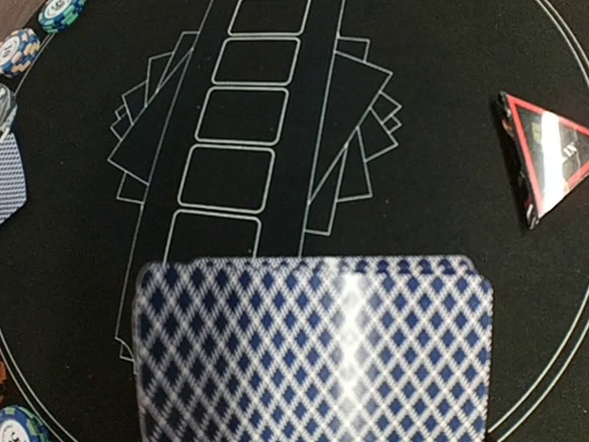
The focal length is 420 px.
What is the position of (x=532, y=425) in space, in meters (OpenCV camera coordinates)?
(0.099, 0.088, 0.146)

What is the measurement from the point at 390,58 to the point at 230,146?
0.314ft

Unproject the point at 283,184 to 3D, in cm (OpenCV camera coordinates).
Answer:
(-0.5, -1.7, 19.9)

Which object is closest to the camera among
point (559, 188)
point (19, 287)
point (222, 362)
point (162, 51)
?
point (222, 362)

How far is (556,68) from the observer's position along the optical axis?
0.624 ft

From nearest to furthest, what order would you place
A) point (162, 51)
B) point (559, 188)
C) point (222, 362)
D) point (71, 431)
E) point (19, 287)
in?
1. point (222, 362)
2. point (559, 188)
3. point (71, 431)
4. point (19, 287)
5. point (162, 51)

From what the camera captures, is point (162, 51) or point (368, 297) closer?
point (368, 297)

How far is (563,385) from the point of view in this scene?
14.8cm

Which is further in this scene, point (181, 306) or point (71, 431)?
point (71, 431)

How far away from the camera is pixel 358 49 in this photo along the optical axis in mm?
214

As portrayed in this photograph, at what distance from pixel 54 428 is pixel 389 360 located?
20.9 centimetres

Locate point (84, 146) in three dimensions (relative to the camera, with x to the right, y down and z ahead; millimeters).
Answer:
(-126, -43, 231)

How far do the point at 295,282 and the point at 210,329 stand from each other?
15 mm

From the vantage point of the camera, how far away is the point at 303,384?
0.207 ft

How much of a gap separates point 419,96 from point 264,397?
0.177m

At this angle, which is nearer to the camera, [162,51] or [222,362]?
[222,362]

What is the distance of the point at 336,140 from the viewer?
20.1 cm

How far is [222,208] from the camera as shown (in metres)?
0.202

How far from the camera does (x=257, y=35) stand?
0.754 feet

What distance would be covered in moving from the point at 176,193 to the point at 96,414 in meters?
0.121

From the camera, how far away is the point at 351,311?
2.58 inches

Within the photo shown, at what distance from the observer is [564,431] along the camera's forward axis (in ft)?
0.465
